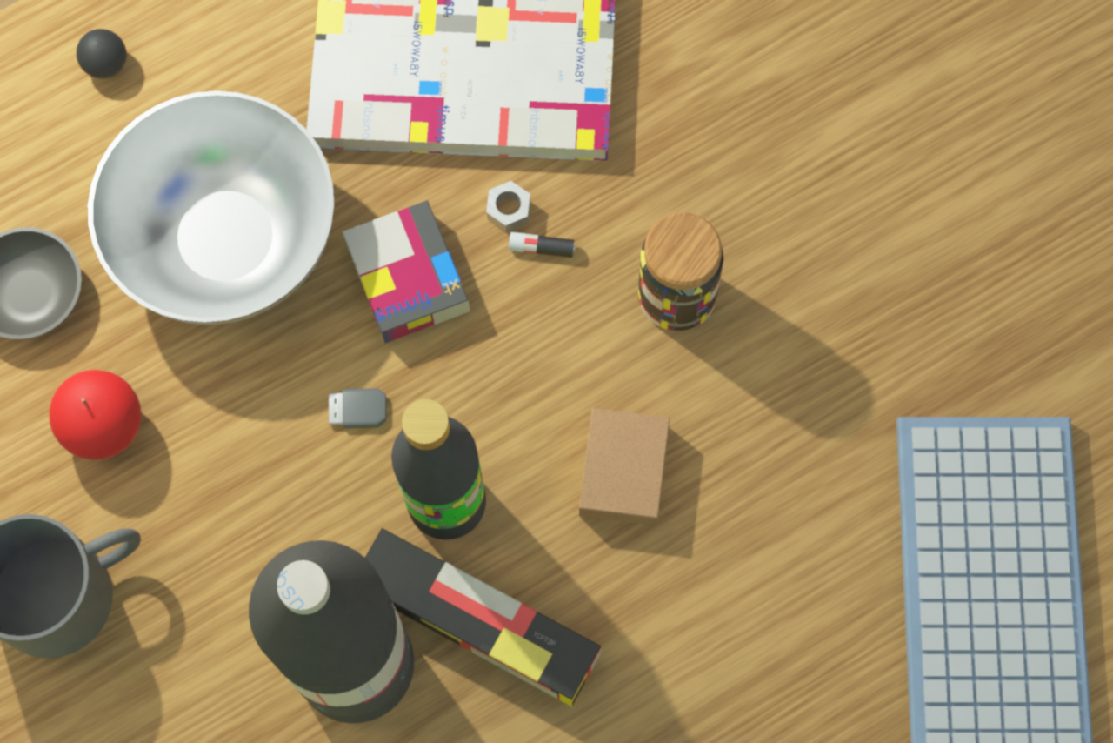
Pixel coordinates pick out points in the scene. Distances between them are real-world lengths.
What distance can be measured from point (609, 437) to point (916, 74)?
395 mm

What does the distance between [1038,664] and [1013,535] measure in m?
0.097

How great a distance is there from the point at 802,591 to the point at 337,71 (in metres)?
0.545

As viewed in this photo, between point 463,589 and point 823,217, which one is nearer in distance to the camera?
point 463,589

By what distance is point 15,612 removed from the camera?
1591 millimetres

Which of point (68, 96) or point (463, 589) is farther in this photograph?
point (68, 96)

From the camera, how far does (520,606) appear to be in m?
1.555

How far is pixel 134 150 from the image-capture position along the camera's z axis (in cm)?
164.5

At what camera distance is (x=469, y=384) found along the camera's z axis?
64.60 inches

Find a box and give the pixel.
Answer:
(483, 619)

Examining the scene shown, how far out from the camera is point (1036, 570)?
157.8 centimetres

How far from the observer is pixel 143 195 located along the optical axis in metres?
1.664

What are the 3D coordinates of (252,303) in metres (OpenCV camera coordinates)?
(-0.233, -0.052, 1.639)

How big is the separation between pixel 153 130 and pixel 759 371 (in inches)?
19.76

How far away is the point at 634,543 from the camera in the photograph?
160.4cm

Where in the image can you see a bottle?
(332, 631)

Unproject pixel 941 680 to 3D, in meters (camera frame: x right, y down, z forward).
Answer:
(0.280, 0.225, 1.556)

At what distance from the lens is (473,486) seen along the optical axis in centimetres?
150.5

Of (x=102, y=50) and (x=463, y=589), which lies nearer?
(x=463, y=589)
